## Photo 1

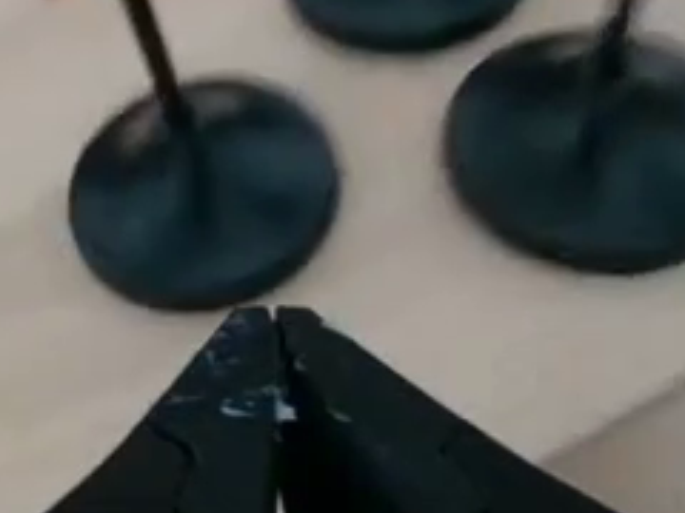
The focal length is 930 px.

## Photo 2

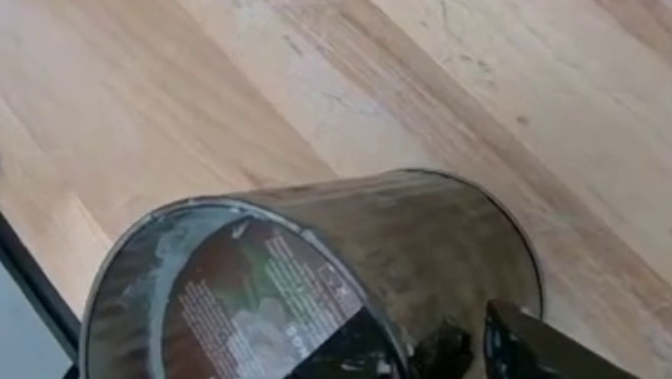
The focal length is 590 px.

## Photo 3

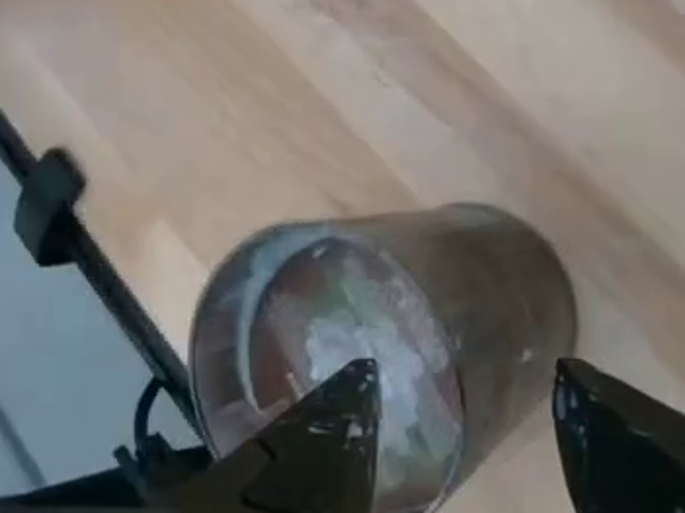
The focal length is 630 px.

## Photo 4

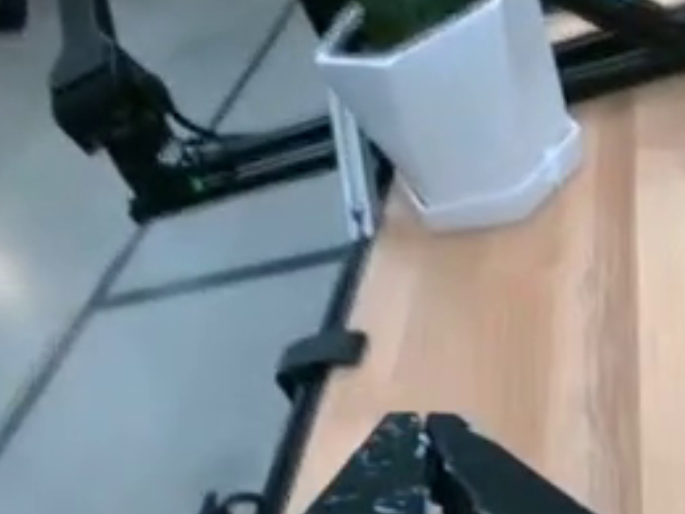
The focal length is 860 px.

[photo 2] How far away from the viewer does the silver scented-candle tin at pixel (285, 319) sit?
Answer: 126 mm
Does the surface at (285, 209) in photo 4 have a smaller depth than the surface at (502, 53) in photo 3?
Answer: no
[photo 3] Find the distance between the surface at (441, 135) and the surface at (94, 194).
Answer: 186 mm
